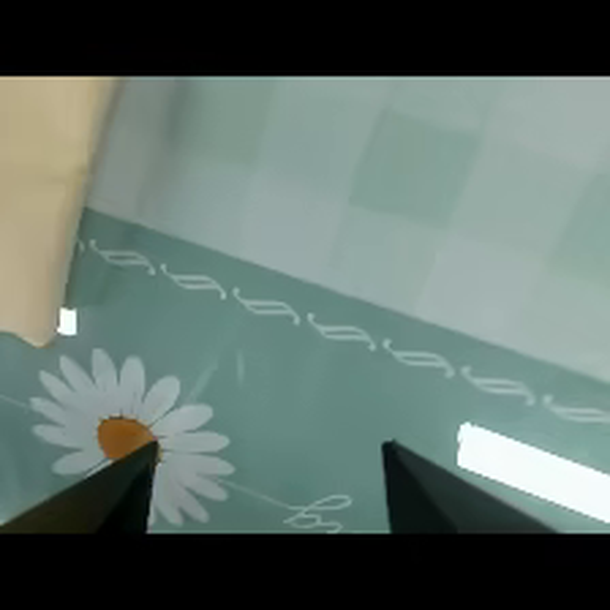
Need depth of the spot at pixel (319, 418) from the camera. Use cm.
Approximately 32.4 centimetres
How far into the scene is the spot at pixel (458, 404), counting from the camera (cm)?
Approximately 30.0 centimetres
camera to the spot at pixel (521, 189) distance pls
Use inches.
Approximately 10.0 inches
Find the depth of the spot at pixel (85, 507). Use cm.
Approximately 14.3 centimetres
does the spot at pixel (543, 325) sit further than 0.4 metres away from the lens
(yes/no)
No
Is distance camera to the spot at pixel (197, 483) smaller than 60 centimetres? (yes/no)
Yes
